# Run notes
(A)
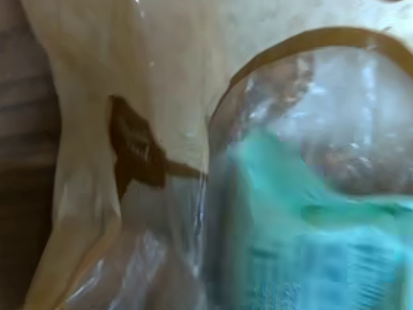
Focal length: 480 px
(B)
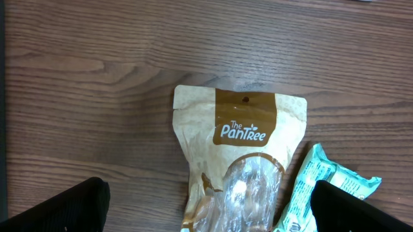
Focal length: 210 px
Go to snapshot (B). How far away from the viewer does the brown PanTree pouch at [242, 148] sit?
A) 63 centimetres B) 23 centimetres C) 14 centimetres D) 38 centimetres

B

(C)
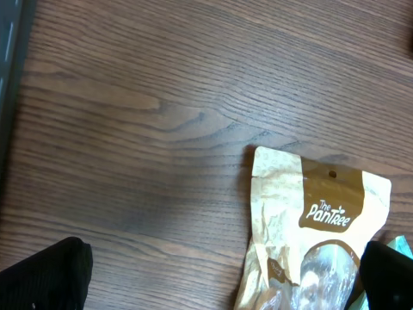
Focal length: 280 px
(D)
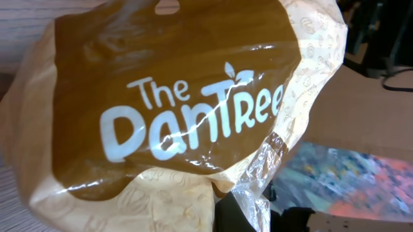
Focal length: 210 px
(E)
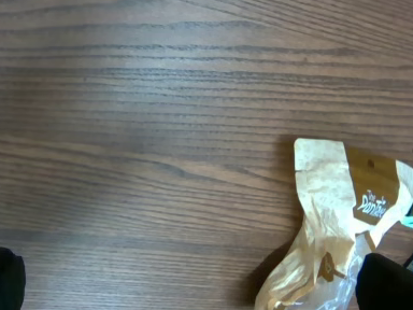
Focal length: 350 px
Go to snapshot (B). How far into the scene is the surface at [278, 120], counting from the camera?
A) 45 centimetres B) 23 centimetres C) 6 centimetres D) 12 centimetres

B

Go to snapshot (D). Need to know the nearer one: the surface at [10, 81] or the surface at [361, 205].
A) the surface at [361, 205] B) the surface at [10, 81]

B

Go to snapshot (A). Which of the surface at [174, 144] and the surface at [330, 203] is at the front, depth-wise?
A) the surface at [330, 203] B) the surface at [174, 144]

A

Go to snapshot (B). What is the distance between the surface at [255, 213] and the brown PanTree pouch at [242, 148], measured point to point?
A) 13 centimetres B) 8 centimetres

B

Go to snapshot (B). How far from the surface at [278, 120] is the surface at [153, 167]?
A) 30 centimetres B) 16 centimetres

B

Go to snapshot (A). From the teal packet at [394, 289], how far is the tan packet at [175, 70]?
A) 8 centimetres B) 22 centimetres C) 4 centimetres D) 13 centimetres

A

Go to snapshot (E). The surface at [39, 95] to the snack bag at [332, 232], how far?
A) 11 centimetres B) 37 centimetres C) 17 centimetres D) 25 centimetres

D

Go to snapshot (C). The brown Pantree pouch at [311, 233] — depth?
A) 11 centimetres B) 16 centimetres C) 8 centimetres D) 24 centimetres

D

